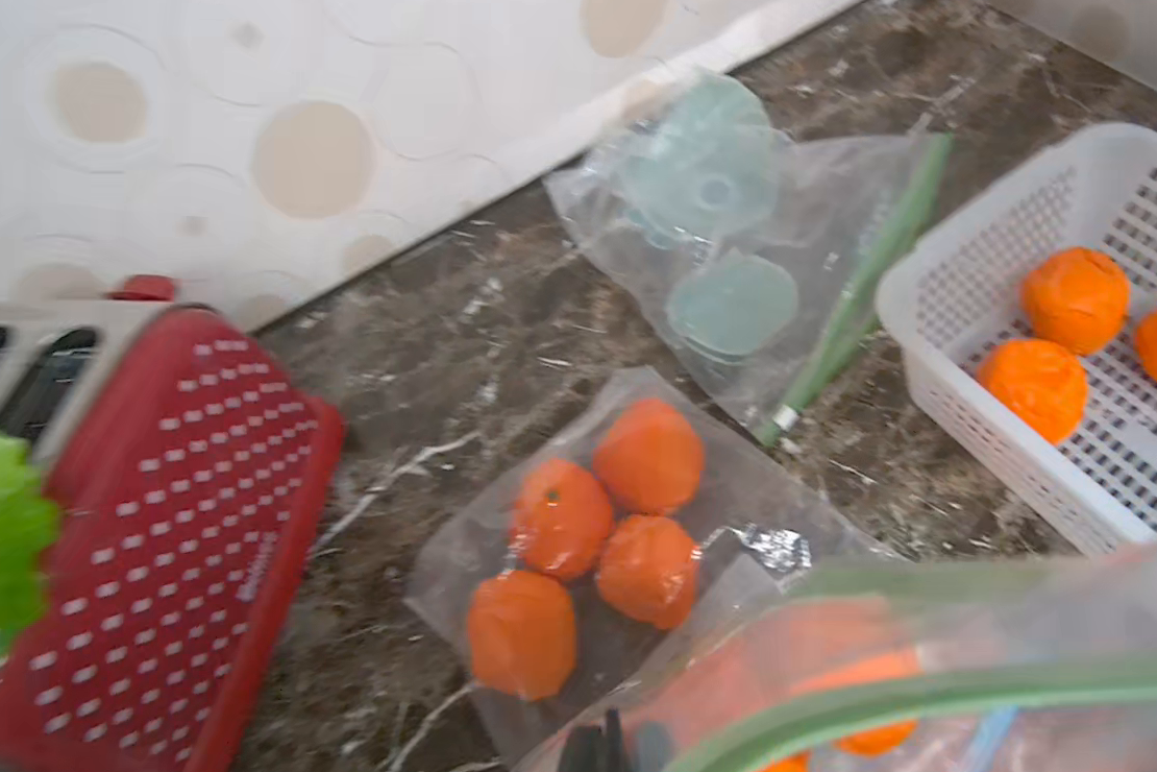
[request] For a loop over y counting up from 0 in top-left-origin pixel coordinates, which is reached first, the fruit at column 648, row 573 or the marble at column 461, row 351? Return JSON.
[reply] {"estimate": "the marble"}
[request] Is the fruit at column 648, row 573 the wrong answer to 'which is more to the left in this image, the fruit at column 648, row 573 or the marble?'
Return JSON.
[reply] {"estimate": "yes"}
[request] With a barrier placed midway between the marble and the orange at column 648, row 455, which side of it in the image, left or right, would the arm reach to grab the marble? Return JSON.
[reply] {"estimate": "left"}
